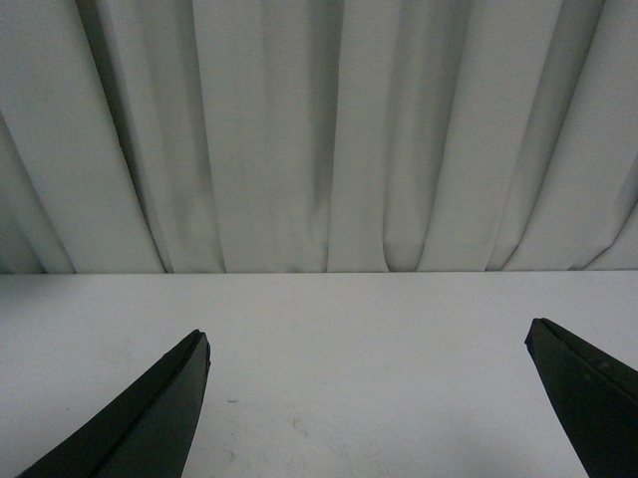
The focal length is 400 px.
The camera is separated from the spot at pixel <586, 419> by 0.08 m.
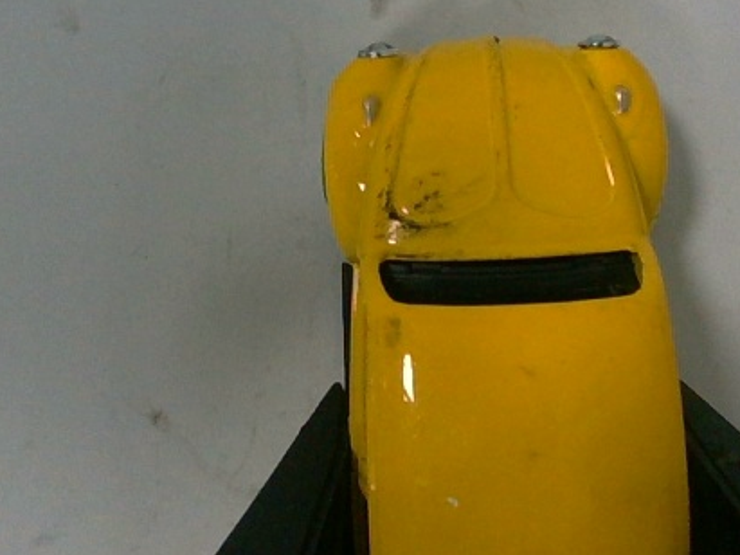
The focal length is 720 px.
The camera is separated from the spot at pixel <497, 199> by 0.09 m.
